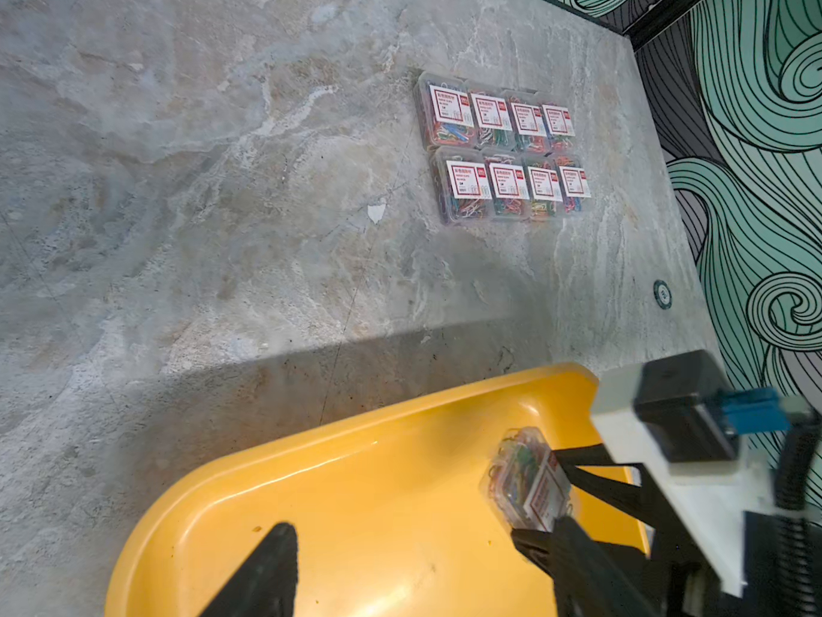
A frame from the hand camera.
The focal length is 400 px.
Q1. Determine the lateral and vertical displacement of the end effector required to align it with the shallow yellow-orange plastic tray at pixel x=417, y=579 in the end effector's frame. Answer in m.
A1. 0.005 meters to the left, 0.211 meters down

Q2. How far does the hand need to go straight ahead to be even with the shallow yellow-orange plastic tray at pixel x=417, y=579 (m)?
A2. 0.114 meters

